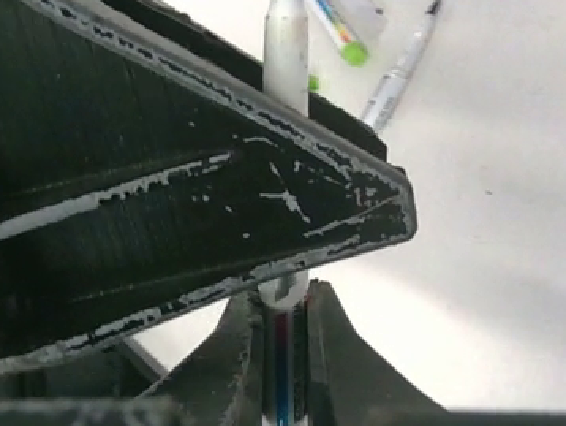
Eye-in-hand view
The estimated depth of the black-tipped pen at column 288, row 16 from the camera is 12 cm.
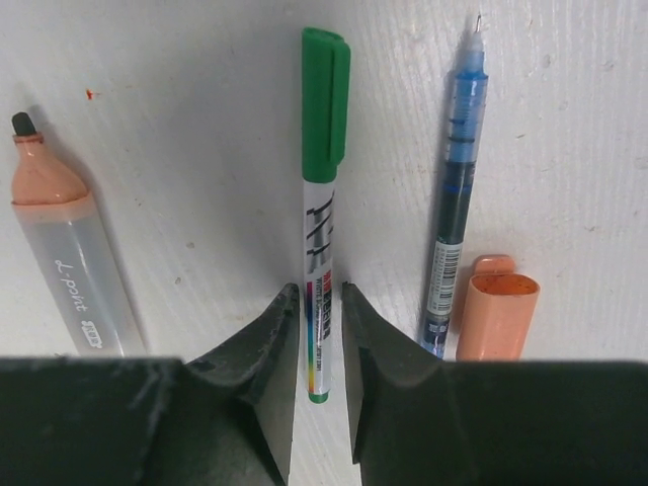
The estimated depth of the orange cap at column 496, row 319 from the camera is 14 cm.
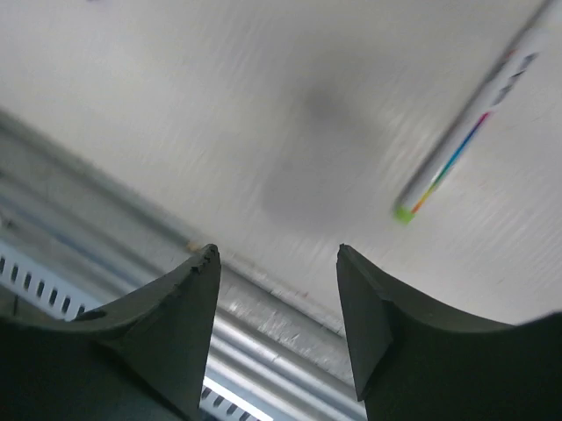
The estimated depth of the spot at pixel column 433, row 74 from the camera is 16 cm.
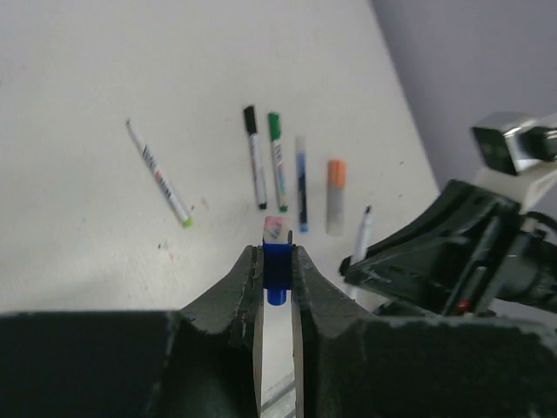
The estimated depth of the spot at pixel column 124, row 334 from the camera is 3 cm.
